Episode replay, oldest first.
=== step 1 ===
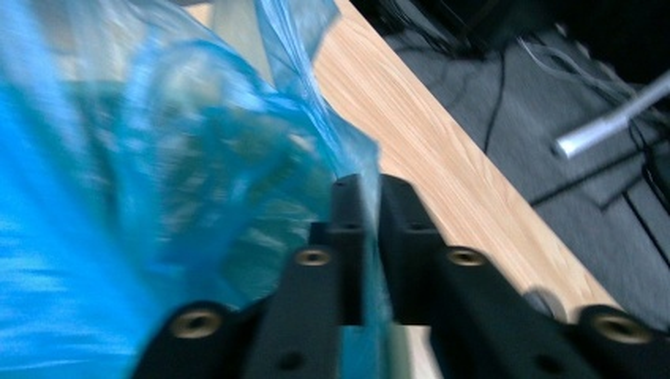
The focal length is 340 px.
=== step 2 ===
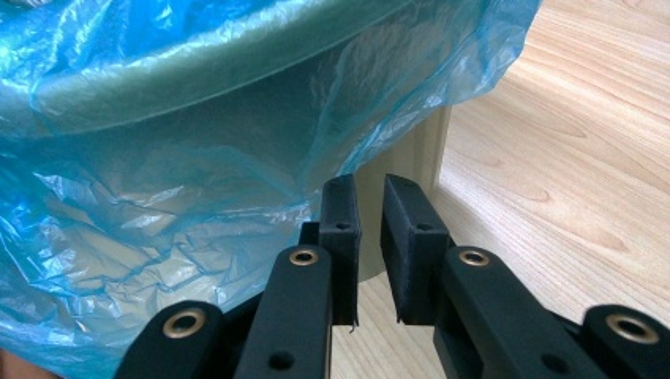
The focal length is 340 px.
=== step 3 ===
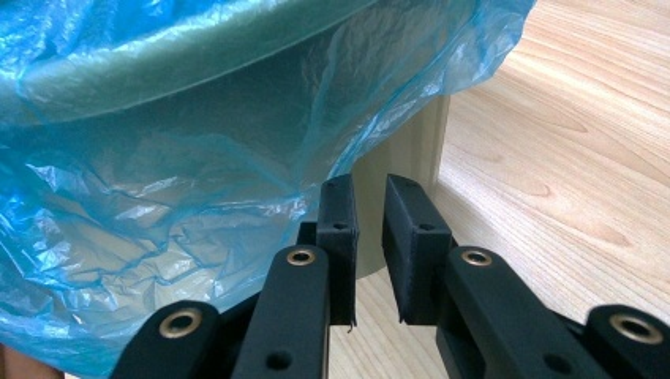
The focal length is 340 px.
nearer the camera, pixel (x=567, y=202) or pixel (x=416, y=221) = pixel (x=416, y=221)
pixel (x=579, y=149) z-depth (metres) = 0.25
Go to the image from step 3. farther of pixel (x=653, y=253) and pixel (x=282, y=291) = pixel (x=653, y=253)
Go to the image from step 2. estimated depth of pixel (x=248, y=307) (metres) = 0.07
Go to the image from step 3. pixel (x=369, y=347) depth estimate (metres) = 0.21
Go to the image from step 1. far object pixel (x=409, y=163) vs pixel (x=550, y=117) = pixel (x=550, y=117)
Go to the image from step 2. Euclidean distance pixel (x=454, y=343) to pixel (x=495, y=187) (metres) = 0.21
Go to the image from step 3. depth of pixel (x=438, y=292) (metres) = 0.08
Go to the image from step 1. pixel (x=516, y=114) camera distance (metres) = 1.46
